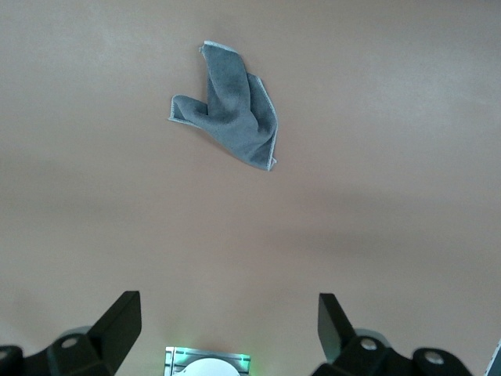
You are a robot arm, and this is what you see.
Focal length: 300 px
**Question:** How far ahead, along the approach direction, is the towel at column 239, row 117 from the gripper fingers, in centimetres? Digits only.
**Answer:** 36.2

